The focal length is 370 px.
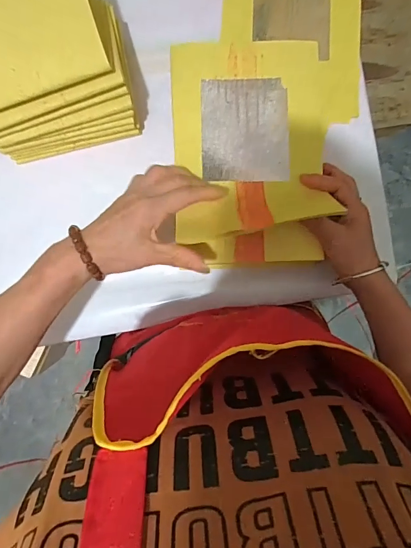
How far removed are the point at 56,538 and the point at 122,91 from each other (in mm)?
358

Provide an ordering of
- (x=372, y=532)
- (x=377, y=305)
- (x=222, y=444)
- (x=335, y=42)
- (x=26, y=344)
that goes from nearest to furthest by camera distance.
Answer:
(x=372, y=532)
(x=222, y=444)
(x=26, y=344)
(x=377, y=305)
(x=335, y=42)

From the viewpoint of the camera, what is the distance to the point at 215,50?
0.387 meters

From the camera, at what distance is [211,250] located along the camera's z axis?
0.384 m

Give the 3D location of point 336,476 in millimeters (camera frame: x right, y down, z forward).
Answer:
(57, 88, 163)

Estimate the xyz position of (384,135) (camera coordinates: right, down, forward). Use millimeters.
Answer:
(644, -498, 1345)

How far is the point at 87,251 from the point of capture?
30.8 centimetres

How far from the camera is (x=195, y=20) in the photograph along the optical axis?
614 millimetres

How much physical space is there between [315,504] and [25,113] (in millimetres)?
391

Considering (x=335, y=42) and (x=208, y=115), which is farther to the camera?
(x=335, y=42)

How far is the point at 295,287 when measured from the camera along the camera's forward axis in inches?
16.83

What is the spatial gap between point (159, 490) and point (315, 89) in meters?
0.390

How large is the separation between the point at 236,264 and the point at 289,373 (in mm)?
179

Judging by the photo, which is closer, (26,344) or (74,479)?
(74,479)

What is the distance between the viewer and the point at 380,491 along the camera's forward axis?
15.5 centimetres

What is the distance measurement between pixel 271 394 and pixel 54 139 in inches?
14.08

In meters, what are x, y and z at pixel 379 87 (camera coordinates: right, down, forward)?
(0.572, -0.613, 1.234)

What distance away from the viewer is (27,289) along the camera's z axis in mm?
299

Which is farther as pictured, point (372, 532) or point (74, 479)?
point (74, 479)

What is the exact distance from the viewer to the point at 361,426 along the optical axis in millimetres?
183

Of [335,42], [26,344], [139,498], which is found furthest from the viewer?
[335,42]

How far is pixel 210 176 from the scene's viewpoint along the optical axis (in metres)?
0.385
